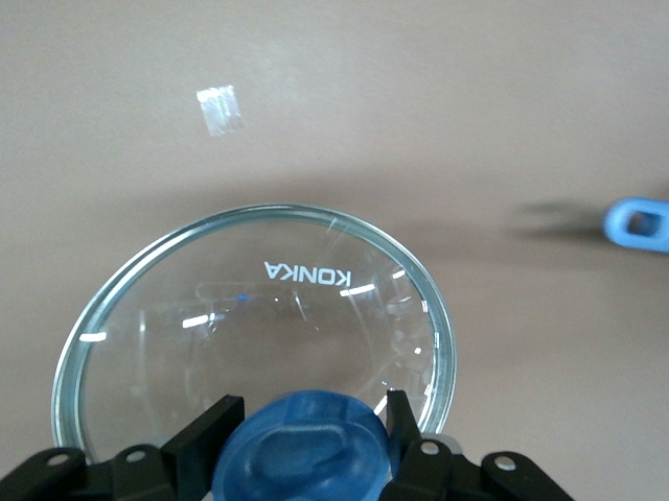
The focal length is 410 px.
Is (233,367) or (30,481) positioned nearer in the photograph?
(30,481)

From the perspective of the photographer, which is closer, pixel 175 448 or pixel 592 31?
pixel 175 448

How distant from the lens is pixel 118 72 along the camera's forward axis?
264mm

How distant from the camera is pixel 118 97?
0.268 m

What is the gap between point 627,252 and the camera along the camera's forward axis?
356mm

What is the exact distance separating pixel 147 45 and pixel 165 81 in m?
0.024

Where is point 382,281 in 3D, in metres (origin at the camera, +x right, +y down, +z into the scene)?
(0.024, 0.014, 0.223)

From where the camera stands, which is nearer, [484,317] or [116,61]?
[116,61]

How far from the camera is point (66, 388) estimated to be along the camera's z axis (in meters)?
0.172

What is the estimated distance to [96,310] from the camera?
17.5 centimetres

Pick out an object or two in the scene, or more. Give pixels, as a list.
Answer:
- pot handle (640, 224)

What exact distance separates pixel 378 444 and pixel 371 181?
20.9 cm

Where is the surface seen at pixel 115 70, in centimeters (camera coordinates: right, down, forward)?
(-14.6, -12.1, 26.3)

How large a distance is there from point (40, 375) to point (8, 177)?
15.2cm

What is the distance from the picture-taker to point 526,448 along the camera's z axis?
1.322 feet

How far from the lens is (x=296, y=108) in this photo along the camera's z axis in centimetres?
28.5

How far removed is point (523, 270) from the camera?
0.347 meters

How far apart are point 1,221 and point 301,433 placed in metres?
0.278
